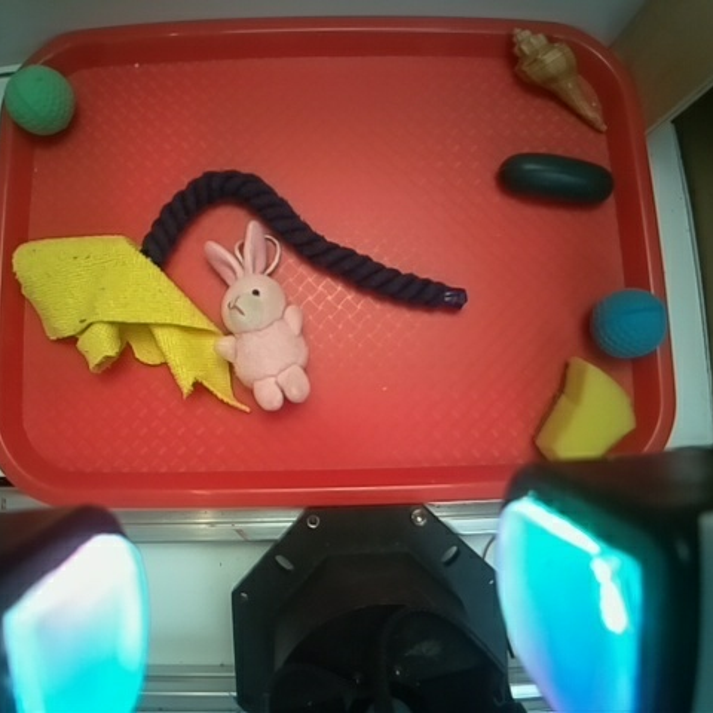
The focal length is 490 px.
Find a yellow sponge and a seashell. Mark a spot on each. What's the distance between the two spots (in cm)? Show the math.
Yellow sponge: at (585, 412), depth ≈ 27.6 cm
Seashell: at (556, 72), depth ≈ 31.3 cm
Gap in the image plane ≈ 22.3 cm
Depth gap = 31.3 - 27.6 = 3.7 cm
Distance = √(gap in the image plane² + depth gap²) = √(22.3² + 3.7²) = 22.6 cm
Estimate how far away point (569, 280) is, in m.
0.312
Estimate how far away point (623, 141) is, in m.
0.310
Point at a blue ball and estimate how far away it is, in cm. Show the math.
Position in the image: (630, 323)
Edges: (590, 324), (666, 324)
Apparent size = 666 - 590 = 76 px
Physical size ≈ 4.1 cm
Depth = focal length × physical size / apparent size = 490 × 4.1 / 76 = 26.4 cm
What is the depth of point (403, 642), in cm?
19.4
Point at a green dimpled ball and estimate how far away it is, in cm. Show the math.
Position in the image: (40, 100)
Edges: (14, 74), (67, 127)
Apparent size = √((67 - 14)² + (127 - 74)²) = 75 px
Physical size ≈ 4.5 cm
Depth = focal length × physical size / apparent size = 490 × 4.5 / 75 = 29.4 cm
